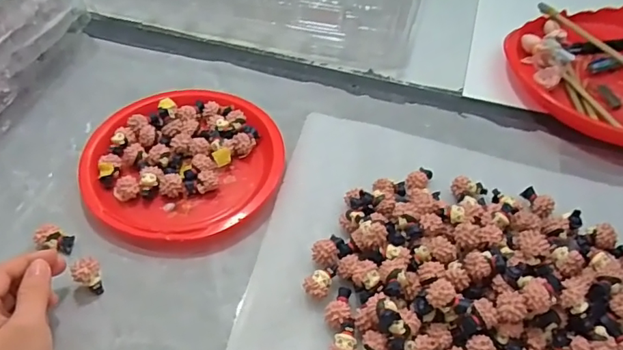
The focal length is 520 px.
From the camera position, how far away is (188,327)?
395mm

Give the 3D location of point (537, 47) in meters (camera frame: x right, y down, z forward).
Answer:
(0.270, -0.152, 0.617)

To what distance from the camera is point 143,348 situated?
385 mm

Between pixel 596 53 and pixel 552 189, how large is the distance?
0.25 meters

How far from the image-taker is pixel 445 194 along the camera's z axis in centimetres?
47.7

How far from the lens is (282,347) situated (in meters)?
0.38

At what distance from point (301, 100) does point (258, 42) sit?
4.78 inches

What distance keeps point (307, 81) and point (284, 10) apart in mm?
81

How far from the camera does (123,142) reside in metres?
0.50

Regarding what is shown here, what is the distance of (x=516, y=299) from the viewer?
1.198 ft

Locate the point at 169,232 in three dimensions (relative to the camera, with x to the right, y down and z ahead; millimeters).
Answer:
(-119, 48, 431)

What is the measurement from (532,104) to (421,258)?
0.855ft

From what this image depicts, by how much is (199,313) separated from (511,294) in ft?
0.76

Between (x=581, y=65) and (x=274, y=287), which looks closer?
(x=274, y=287)

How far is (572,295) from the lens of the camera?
367mm

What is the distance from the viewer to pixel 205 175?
0.47m

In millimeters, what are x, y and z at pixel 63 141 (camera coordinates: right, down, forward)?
(-253, -34, 526)

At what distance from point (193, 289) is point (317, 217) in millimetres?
123

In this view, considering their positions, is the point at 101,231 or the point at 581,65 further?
the point at 581,65

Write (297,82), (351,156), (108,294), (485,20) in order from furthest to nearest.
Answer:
1. (485,20)
2. (297,82)
3. (351,156)
4. (108,294)

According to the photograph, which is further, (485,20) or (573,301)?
(485,20)

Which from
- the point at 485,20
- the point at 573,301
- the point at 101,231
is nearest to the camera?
the point at 573,301

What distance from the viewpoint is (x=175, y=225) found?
0.44 m
